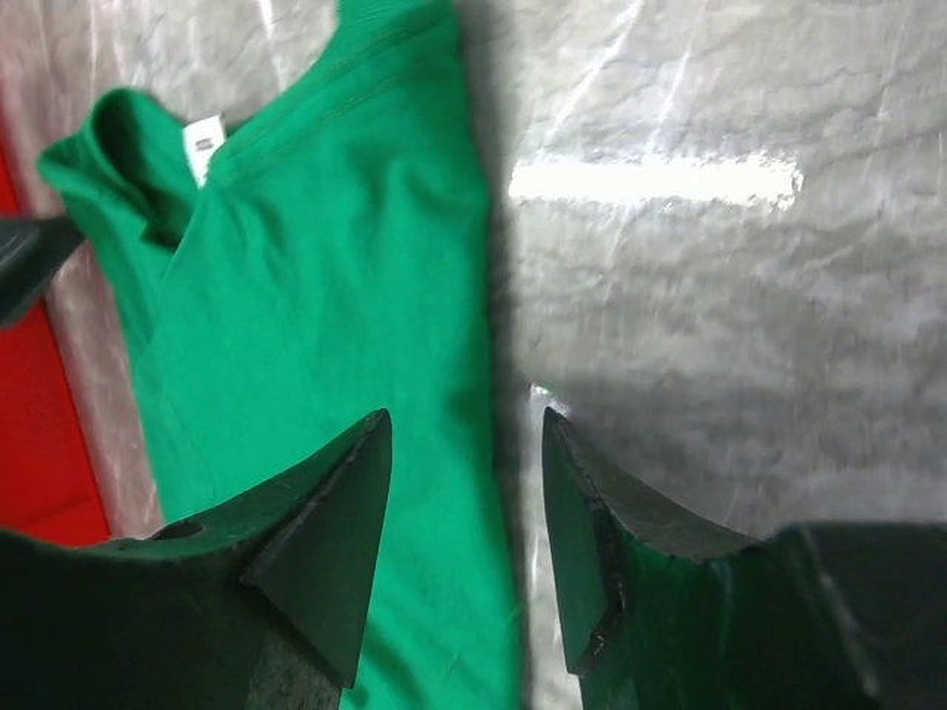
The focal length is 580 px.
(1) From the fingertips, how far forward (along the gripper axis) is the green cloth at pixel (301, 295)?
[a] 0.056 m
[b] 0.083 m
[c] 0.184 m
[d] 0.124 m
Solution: a
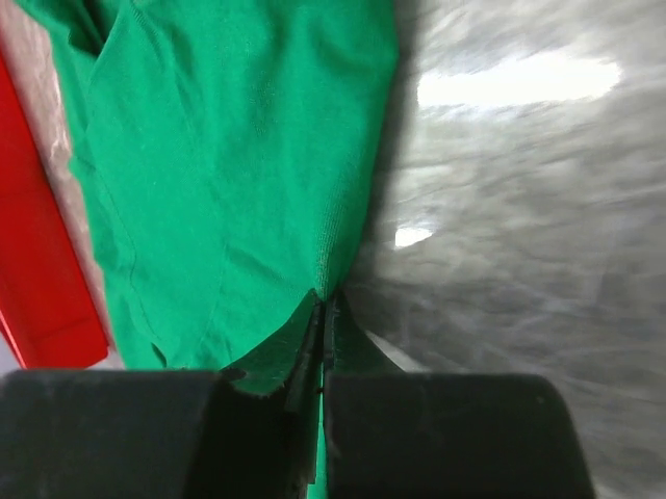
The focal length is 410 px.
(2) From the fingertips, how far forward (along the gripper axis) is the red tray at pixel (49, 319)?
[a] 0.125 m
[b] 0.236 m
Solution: a
